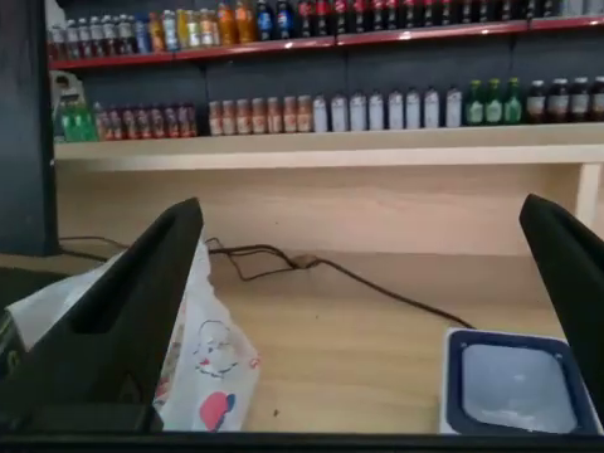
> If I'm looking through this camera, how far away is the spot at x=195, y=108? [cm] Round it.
About 223 centimeters.
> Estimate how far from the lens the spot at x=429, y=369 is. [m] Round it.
Approximately 0.36 meters.
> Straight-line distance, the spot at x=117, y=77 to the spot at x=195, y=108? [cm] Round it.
~45 centimeters
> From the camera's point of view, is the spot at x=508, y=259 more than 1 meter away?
No.
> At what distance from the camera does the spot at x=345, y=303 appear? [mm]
472 millimeters or so.
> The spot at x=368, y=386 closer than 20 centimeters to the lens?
No.
